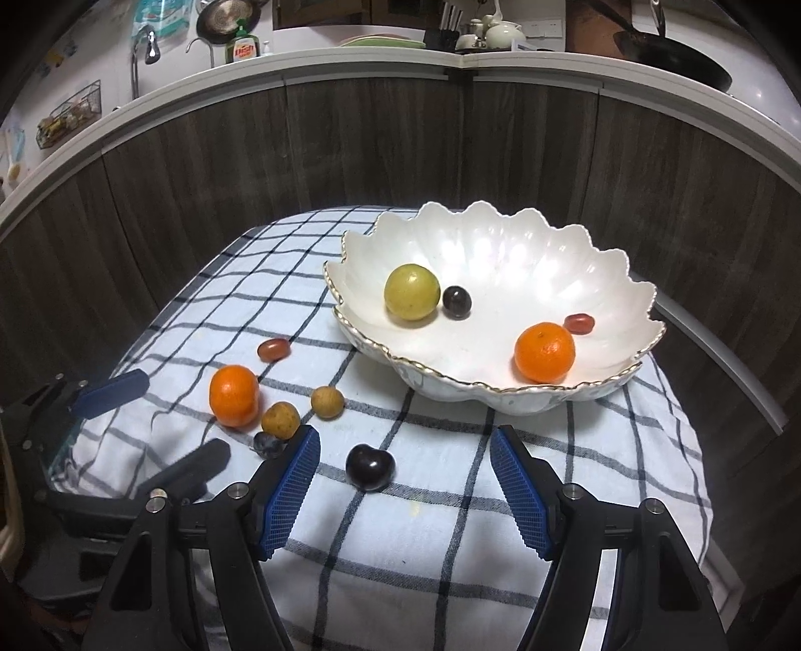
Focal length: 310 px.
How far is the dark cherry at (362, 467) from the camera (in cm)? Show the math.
True size ≈ 2.8 cm
Opposite edges: (345, 461), (393, 478)
Size in pixels = √((393 − 345)² + (478 − 461)²) = 51 px
Distance = focal length × true size / size in pixels = 310 × 2.8 / 51 = 17.0 cm
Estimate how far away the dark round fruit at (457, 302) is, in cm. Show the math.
True size ≈ 3.0 cm
Opposite edges: (457, 285), (457, 319)
Size in pixels = 319 − 285 = 34 px
Distance = focal length × true size / size in pixels = 310 × 3.0 / 34 = 27.4 cm
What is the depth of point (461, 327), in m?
0.265
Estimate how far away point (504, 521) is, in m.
0.150
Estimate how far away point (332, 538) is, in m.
0.146
